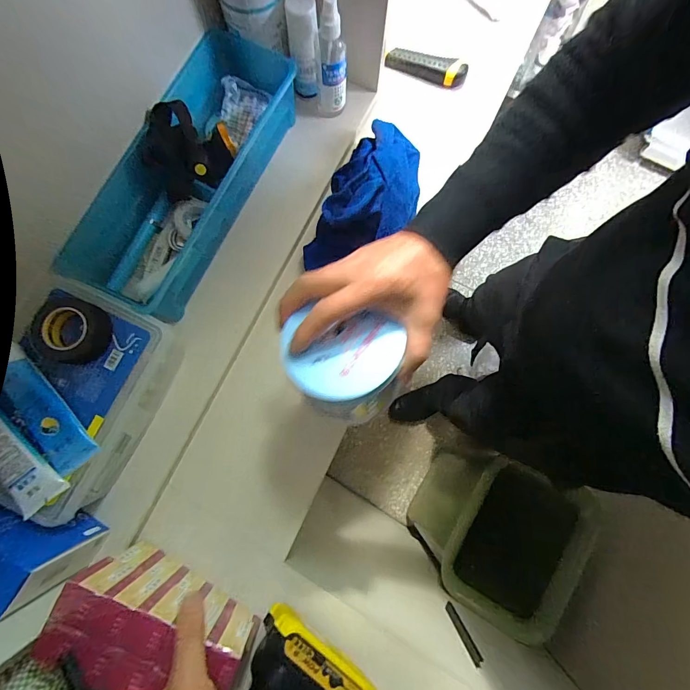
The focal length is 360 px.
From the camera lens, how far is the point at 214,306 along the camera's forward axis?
50.6cm

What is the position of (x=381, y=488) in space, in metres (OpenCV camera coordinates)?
(0.124, 0.487, 1.237)

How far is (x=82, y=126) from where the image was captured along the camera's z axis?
627 millimetres

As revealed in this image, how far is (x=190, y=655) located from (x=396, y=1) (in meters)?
0.934

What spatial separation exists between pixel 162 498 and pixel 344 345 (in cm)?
32.4

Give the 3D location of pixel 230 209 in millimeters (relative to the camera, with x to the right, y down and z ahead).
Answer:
(-146, -172, 463)

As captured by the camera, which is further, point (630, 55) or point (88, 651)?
point (88, 651)

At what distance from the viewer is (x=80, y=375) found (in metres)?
0.370

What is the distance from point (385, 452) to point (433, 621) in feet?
2.290

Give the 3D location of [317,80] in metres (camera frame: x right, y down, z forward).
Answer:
(-0.035, -0.334, 0.461)

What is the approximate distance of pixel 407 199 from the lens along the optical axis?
0.455 meters

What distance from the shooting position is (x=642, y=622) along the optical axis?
615mm

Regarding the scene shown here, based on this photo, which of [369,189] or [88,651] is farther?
[369,189]

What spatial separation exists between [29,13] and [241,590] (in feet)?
2.508

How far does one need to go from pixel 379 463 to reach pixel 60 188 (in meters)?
1.111

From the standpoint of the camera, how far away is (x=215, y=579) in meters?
0.426

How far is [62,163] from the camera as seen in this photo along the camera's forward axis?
661 millimetres

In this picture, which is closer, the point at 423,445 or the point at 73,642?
the point at 73,642

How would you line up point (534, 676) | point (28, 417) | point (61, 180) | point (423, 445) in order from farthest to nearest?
point (423, 445)
point (61, 180)
point (534, 676)
point (28, 417)

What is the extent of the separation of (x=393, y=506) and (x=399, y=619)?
770mm

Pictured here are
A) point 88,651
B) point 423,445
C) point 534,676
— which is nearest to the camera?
point 88,651

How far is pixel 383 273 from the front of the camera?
285mm

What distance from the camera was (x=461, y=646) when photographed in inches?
20.54
